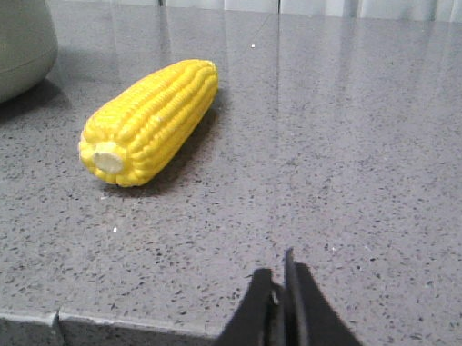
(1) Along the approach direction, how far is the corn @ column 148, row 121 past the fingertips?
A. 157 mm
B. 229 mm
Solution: A.
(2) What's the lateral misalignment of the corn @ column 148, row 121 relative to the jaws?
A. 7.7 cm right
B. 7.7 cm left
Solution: B.
